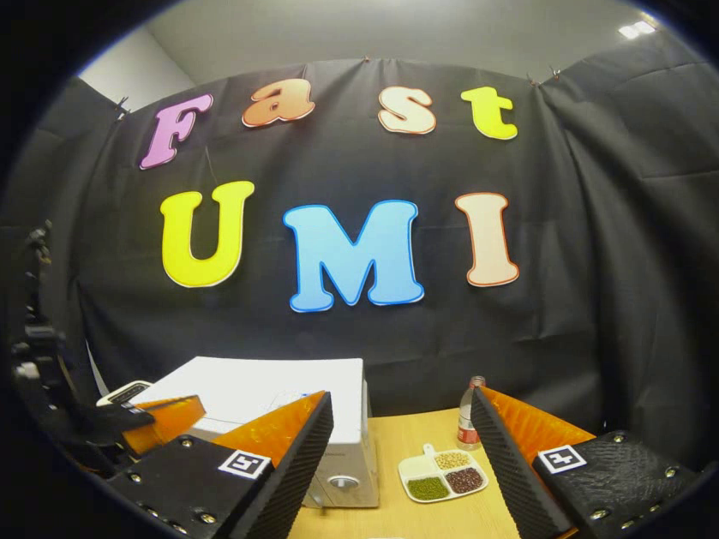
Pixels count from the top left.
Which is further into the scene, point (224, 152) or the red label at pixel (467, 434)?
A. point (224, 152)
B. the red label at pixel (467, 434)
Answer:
A.
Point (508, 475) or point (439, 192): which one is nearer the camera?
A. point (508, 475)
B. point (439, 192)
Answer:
A.
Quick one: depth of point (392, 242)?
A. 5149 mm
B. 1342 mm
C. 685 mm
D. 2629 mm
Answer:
C.
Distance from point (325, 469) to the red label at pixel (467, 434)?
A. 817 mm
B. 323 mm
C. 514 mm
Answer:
B.
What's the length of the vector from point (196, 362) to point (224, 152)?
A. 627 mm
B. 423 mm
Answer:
A.
